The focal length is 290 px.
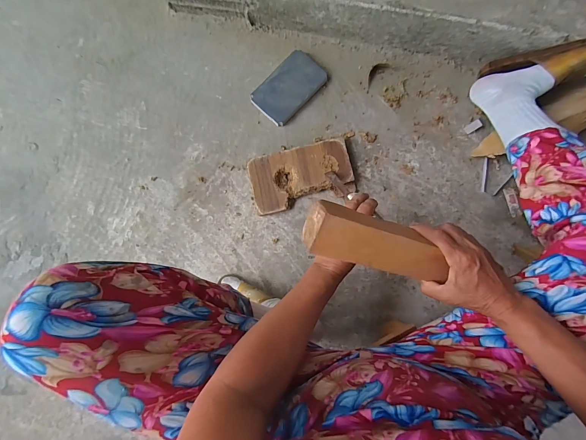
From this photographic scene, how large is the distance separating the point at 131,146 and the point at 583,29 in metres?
0.894

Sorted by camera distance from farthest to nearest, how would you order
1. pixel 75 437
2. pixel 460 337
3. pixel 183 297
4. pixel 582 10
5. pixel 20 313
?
pixel 75 437 → pixel 582 10 → pixel 460 337 → pixel 183 297 → pixel 20 313

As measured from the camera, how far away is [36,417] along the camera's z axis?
606mm

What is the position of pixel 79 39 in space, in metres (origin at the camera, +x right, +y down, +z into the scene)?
(-0.482, -0.407, 0.662)

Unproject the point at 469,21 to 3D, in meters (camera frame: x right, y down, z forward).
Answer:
(0.317, -0.356, 0.526)

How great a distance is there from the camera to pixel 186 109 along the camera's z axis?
657 mm

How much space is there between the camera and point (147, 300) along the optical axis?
0.304m

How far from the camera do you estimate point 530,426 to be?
0.346m

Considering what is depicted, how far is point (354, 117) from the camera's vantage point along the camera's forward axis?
0.644 meters

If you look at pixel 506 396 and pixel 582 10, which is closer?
pixel 506 396

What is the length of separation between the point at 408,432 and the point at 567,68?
0.655m

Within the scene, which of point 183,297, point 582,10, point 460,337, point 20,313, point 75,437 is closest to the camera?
point 20,313

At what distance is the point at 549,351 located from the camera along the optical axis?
0.321m

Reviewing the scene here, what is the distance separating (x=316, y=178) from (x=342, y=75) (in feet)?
0.787

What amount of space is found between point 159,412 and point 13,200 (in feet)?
2.122

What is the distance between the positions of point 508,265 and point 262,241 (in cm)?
52.1

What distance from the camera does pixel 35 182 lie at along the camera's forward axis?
2.132 ft

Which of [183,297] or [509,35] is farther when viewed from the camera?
[509,35]

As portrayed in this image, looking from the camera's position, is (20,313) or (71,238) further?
(71,238)

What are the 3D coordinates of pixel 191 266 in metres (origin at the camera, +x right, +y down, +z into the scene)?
(-0.220, 0.101, 0.638)

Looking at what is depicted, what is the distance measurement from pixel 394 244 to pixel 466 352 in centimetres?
17.2

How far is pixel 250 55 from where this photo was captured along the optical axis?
2.160 feet

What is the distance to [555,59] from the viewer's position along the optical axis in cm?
52.9
